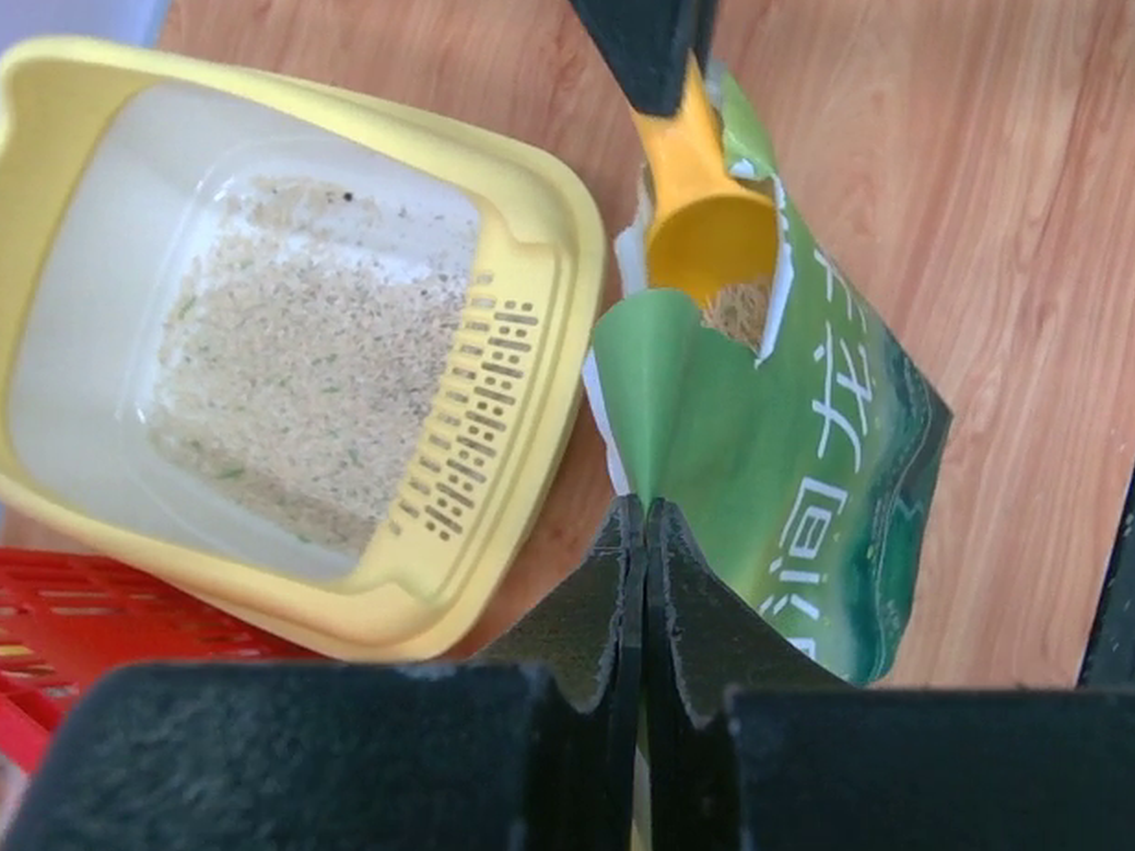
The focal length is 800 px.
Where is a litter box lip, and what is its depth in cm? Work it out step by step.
Position in the image: (310, 610)
Opposite edges: (157, 575), (344, 92)
Size in the image = sqrt((344 - 157)^2 + (575 - 92)^2) = 518 px
Actual size: about 25.3 cm
Depth = focal length * actual size / size in the image = 800 * 25.3 / 518 = 39.1 cm
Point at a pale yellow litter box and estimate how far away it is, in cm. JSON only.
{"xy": [240, 356], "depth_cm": 53.5}
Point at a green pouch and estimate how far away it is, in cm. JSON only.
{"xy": [783, 435], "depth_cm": 20.6}
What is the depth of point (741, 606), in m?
0.096
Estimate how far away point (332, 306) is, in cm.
52.1
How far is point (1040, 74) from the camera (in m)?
0.424
